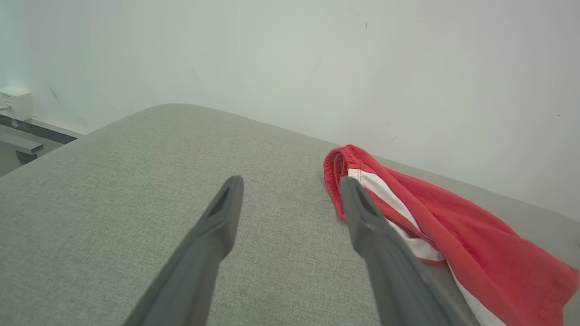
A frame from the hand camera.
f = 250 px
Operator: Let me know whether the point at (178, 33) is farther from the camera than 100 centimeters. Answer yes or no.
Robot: No
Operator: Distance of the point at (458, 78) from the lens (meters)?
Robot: Measured from the camera, the point at (458, 78) is 0.615 meters away.
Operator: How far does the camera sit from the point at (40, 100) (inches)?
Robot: The estimated depth of the point at (40, 100) from the camera is 29.4 inches.
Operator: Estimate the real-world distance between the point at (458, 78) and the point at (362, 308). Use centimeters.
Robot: Measured in 3D, the distance from the point at (458, 78) to the point at (362, 308) is 64.1 centimeters.
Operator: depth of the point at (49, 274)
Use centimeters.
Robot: The point at (49, 274) lies at roughly 17.3 centimeters from the camera.
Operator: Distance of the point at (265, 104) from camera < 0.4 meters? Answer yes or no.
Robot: No
